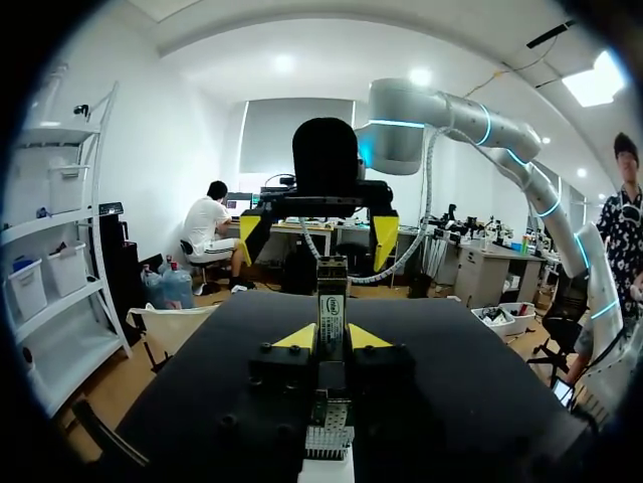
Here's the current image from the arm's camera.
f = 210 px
- How far back from the lens is the spot at pixel column 186, row 167? I need it in meters. Reply in plain English.
- Roughly 2.06 metres.
- Is it the case that the spot at pixel column 488, row 287 is closer to the camera than the spot at pixel column 244, row 126? (Y/N)
- Y
- Which of the spot at pixel column 172, row 347 and the spot at pixel column 422, row 189 is at the front, depth-wise? Reply in plain English.
- The closer one is the spot at pixel column 172, row 347.
- How far back from the lens is the spot at pixel column 362, row 119? I need it in meters. Reply in plain English.
- Estimated at 2.59 metres.
- Is the camera more than 1 metre away from the spot at pixel column 203, row 161? (Y/N)
- Y
